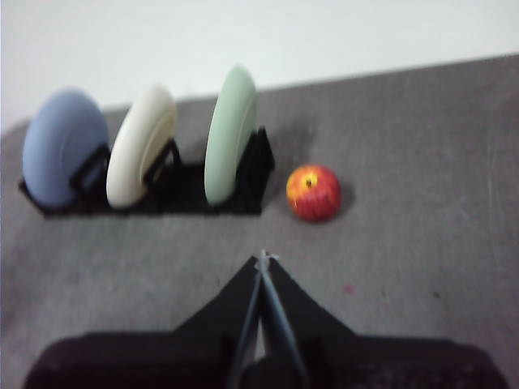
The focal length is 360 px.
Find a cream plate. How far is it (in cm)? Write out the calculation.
Location: (140, 145)
Endpoints: (110, 205), (167, 90)
Apparent size = √((167 - 110)² + (205 - 90)²) = 128 px
Physical size ≈ 18.1 cm
Distance from the camera = focal length · physical size / apparent size = 360 · 18.1 / 128 = 50.9 cm
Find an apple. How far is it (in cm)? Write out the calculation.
Location: (312, 191)
Endpoints: (313, 164), (313, 221)
Apparent size = 221 - 164 = 57 px
Physical size ≈ 7.4 cm
Distance from the camera = focal length · physical size / apparent size = 360 · 7.4 / 57 = 46.7 cm
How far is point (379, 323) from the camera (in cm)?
37.3
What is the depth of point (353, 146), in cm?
59.2
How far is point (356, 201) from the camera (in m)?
0.503
